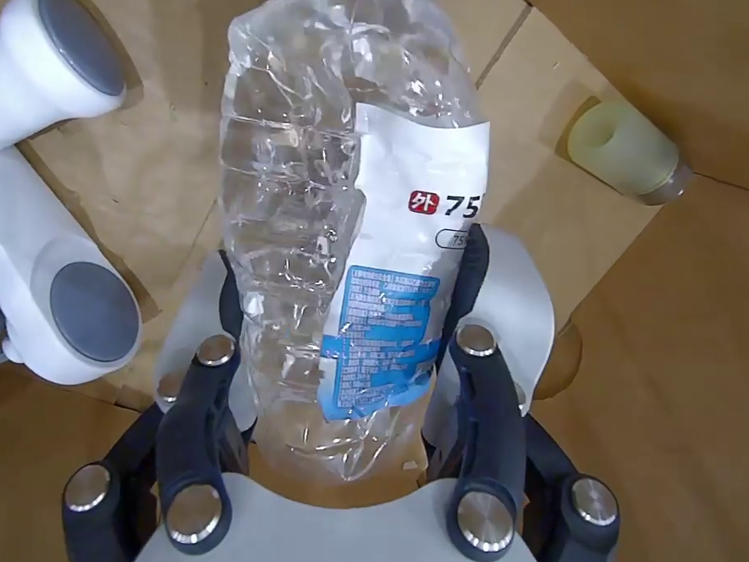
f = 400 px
> If the stubby pale yellow cylinder located at (626, 149) is towed to the left on screen, is it being pulled toward the white L-shaped plastic fitting?
yes
> In the camera's view, should the gripper head right or left to get from the stubby pale yellow cylinder located at (626, 149) to the white L-shaped plastic fitting?
left
